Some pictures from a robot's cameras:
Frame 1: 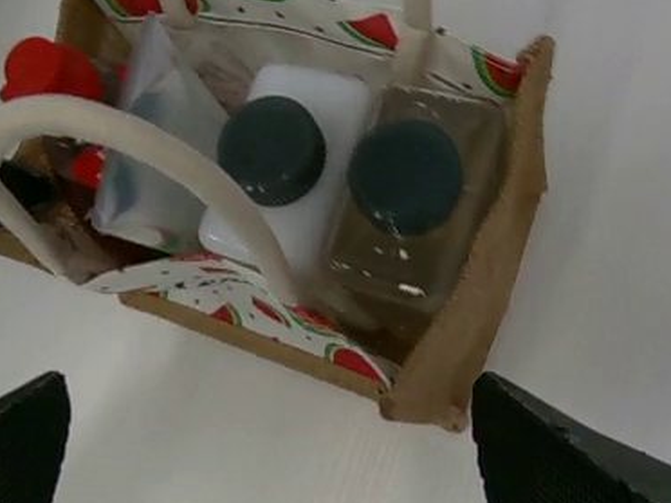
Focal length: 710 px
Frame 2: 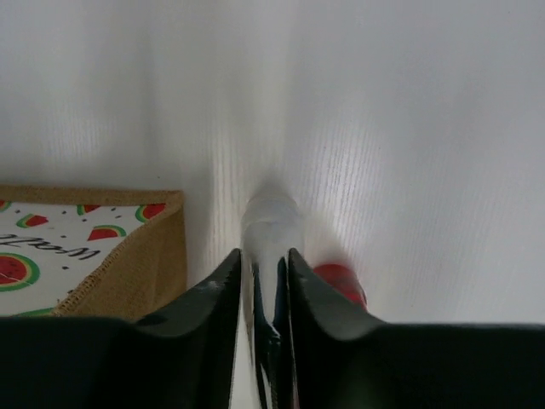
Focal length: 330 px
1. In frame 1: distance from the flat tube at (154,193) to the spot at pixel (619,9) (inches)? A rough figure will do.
approx. 12 in
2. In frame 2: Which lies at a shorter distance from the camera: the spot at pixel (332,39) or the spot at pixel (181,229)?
the spot at pixel (332,39)
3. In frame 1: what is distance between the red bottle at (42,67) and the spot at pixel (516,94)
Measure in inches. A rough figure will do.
approx. 6 in
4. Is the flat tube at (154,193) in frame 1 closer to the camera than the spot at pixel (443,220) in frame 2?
yes
